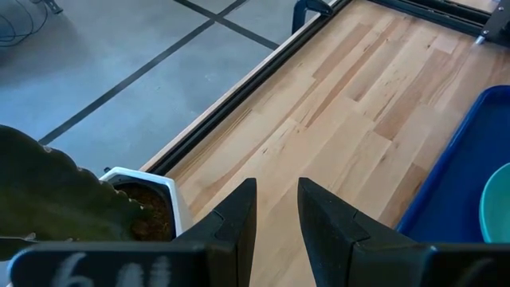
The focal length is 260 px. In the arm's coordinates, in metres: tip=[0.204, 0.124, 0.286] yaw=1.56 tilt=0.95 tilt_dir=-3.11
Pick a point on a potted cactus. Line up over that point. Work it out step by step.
Potted cactus: pixel (48, 198)
Where the gripper would land: (280, 280)
Error right in the picture ≈ -0.147 m
Error up in the picture ≈ 0.017 m
Picture right, in the arm's axes = (cos(yaw), sin(yaw)) = (cos(1.56), sin(1.56)) = (0.011, 1.000)
Picture up, in the arm's axes = (-sin(yaw), cos(yaw)) = (-1.000, 0.011)
Move = error right × picture right + error up × picture up = -0.147 × (0.011, 1.000) + 0.017 × (-1.000, 0.011) = (-0.019, -0.147) m
Goal = tip + move = (0.204, 0.124) + (-0.019, -0.147) = (0.185, -0.023) m
Length of the move = √((-0.019)² + (-0.147)²) = 0.148 m
Already lined up (within 0.02 m)? 0.148 ≥ 0.02, so no
